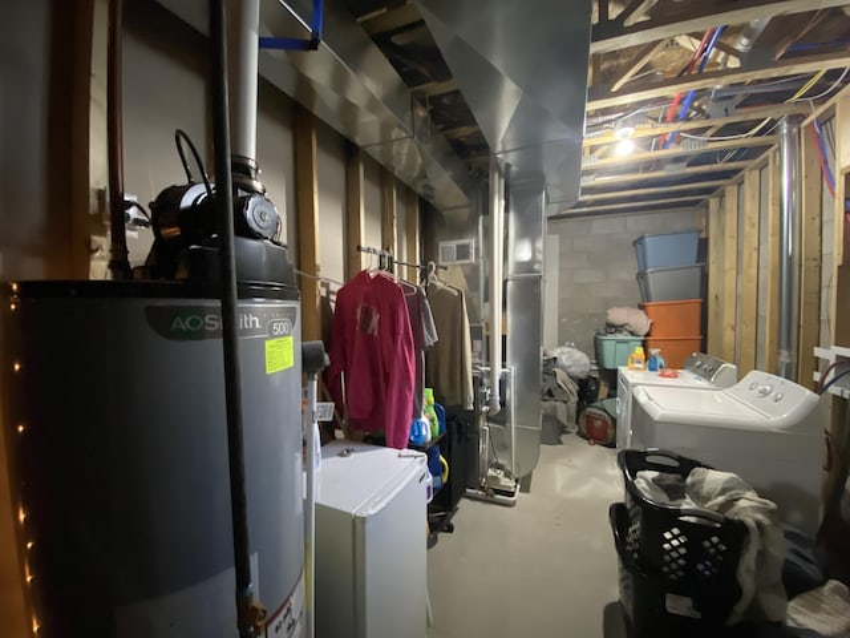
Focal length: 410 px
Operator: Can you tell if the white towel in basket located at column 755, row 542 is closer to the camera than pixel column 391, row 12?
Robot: yes
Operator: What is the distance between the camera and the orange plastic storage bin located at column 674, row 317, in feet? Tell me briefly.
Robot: The depth is 11.1 ft.
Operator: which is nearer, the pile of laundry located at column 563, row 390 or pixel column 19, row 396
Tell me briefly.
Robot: Pixel column 19, row 396, by the look of it.
